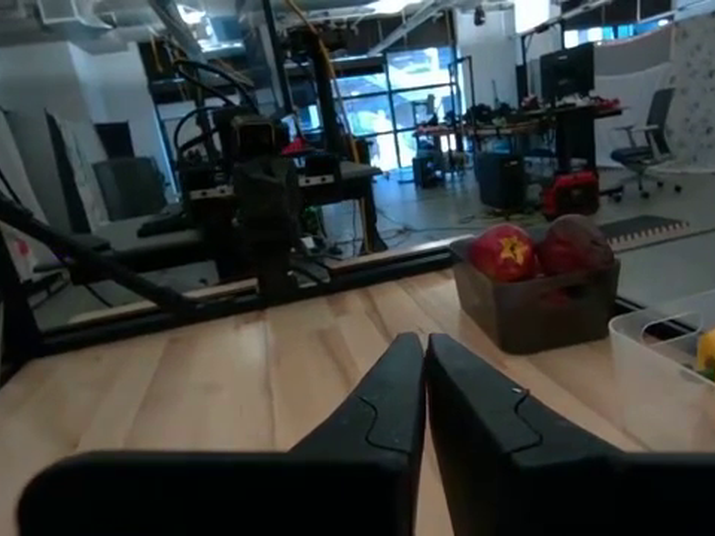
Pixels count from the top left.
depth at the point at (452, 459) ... 0.08 m
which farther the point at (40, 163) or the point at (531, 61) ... The point at (531, 61)
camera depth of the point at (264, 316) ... 0.71 m
